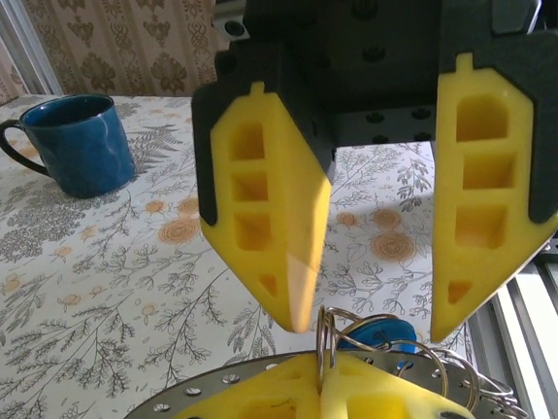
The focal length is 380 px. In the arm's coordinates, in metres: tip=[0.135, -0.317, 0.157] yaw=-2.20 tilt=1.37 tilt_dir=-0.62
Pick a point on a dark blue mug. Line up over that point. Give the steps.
Dark blue mug: pixel (76, 131)
Spot straight below the gripper: below the image
Offset right in the image ≈ -0.233 m
Offset up in the image ≈ 0.293 m
Image right, in the arm's axes = (cos(yaw), sin(yaw)) = (cos(-2.20), sin(-2.20)) = (-0.589, -0.808)
Image up, in the arm's axes = (-sin(yaw), cos(yaw)) = (0.808, -0.589)
Move = offset right · image right + offset up · image up = -0.233 · (-0.589, -0.808) + 0.293 · (0.808, -0.589) = (0.374, 0.016) m
Goal = tip + move = (0.135, -0.317) + (0.374, 0.016) = (0.509, -0.301) m
Distance to move = √(0.374² + 0.016²) = 0.374 m
Lined up before moving (within 0.02 m)? 0.374 ≥ 0.02, so no
